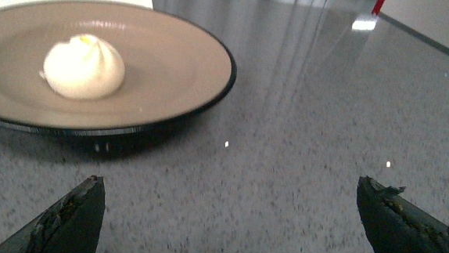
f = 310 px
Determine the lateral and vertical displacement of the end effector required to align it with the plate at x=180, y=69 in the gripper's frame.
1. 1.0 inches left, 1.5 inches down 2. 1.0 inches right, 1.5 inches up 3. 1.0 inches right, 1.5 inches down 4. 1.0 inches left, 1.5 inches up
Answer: 1
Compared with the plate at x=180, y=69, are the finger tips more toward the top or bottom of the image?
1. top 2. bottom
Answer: 2
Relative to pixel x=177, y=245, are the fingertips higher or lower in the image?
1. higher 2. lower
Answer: 1
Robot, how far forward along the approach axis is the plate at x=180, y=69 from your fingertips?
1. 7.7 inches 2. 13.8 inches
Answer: 1
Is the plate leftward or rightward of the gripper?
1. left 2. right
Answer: 1
